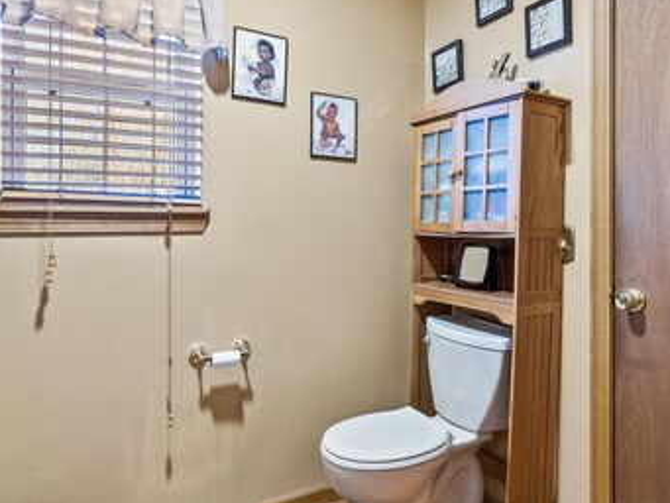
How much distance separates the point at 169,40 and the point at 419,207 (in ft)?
3.55

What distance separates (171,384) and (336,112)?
118cm

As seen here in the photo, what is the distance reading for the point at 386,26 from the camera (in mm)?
2143

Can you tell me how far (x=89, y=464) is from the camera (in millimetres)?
1685

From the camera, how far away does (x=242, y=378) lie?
1.90m

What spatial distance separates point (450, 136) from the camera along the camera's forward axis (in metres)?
1.83

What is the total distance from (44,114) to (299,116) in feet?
2.73

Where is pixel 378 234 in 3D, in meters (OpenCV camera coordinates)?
(0.19, -0.07, 2.15)

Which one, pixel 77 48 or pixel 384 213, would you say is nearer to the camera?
pixel 77 48

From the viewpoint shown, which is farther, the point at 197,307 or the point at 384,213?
the point at 384,213

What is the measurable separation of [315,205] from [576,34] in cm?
109

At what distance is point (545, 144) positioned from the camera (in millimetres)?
1561

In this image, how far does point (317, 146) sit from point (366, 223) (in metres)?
0.37

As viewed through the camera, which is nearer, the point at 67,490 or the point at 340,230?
the point at 67,490

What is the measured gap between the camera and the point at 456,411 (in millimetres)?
1759

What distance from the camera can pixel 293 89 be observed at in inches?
76.9

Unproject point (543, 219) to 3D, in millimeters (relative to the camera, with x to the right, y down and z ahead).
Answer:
(670, -103, 1567)

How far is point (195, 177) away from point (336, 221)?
0.57 m

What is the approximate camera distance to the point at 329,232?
2043mm

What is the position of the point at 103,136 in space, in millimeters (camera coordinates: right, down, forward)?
(-721, -362, 1662)

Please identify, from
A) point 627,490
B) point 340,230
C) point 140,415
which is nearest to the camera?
point 627,490

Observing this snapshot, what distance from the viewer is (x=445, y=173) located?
1.88 meters

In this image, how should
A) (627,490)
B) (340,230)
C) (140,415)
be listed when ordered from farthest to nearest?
(340,230) → (140,415) → (627,490)
